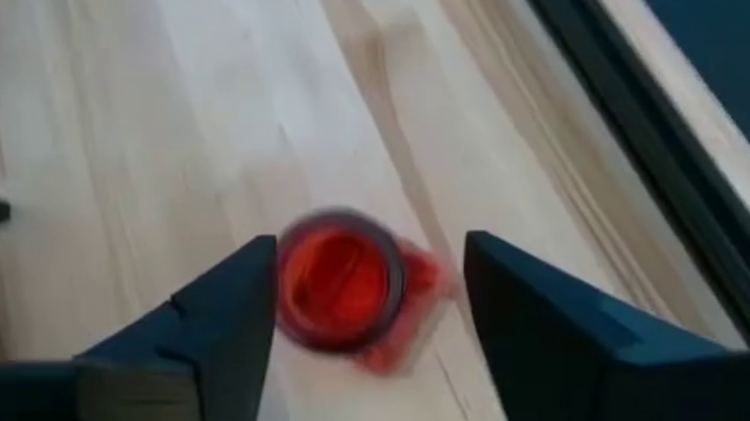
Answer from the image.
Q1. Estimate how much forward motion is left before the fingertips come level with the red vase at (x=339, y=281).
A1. 0.8 in.

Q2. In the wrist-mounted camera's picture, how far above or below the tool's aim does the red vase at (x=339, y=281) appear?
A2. Down by 0.8 in.

